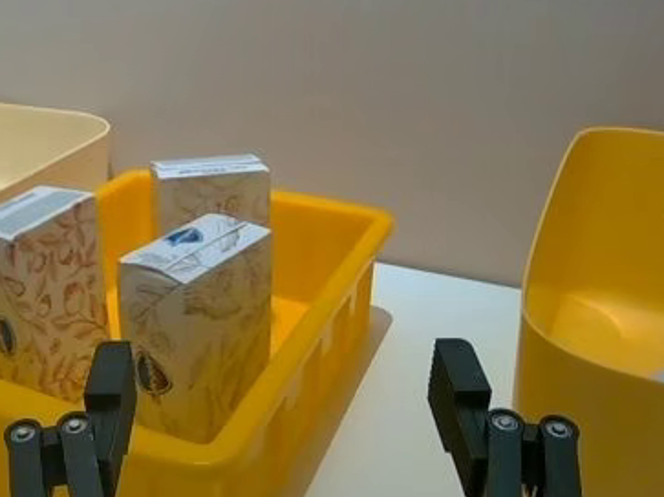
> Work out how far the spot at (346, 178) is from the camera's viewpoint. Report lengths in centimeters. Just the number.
52.1
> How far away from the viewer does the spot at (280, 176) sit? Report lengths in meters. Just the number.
0.535
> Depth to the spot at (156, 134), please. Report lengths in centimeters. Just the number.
55.0
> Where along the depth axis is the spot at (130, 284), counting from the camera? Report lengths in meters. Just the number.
0.274
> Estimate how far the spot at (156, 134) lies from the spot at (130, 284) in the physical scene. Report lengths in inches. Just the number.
11.8
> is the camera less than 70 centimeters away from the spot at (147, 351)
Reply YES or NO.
YES
